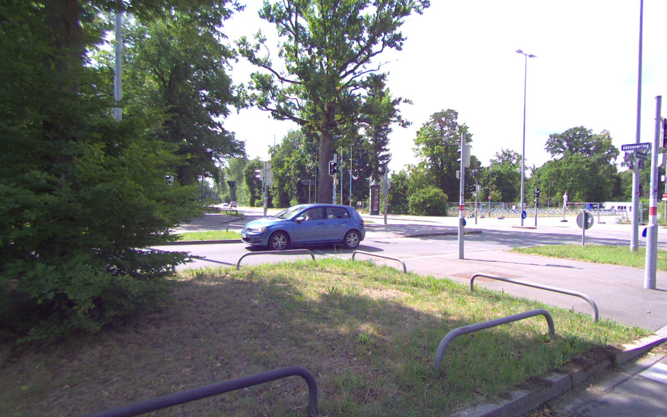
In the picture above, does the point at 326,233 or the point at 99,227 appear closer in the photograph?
the point at 99,227

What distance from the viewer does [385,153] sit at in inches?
2726

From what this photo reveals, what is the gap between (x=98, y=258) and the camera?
12.2 ft

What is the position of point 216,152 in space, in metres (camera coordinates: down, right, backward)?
(-4.37, -9.48, -30.34)

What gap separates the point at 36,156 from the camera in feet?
12.8

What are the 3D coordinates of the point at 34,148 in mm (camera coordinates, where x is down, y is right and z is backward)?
(-568, -2934, -3646)

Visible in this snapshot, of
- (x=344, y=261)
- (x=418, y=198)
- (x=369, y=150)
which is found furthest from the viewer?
(x=369, y=150)

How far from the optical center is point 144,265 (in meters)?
3.99

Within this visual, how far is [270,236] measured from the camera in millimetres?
11298

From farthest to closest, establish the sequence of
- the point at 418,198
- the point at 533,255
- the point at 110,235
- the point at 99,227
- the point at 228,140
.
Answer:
1. the point at 418,198
2. the point at 228,140
3. the point at 533,255
4. the point at 110,235
5. the point at 99,227

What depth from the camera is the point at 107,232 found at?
3693 mm

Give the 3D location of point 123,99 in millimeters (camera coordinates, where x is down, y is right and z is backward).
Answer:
(-1159, -2329, -4136)

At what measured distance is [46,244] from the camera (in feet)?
11.5

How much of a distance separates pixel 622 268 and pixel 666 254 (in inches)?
114

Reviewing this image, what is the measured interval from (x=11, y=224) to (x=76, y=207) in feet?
2.86

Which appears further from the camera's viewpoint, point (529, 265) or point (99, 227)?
point (529, 265)

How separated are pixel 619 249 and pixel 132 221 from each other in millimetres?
13292

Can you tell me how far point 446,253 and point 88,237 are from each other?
970 cm

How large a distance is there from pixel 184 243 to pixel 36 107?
8.48m

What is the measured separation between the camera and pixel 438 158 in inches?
3095

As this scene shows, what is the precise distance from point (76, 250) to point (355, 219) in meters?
9.88

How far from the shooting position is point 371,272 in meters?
7.43

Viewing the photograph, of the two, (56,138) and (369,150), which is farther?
(369,150)
